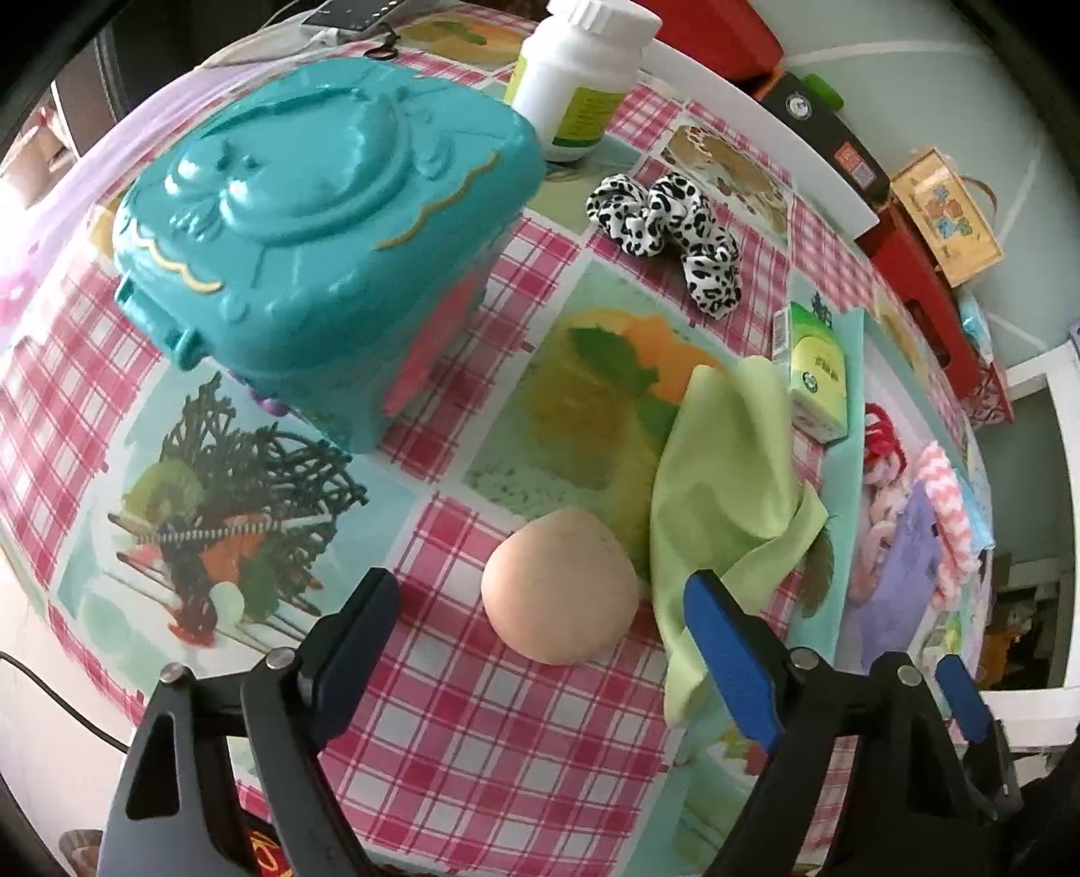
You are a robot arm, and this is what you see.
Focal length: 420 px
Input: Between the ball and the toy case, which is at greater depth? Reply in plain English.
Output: When the ball and the toy case are compared by camera distance, the farther is the ball.
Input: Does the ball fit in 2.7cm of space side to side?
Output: No
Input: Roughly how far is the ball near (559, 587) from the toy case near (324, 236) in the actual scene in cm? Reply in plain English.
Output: Measured point to point, the ball and the toy case are 10.6cm apart.
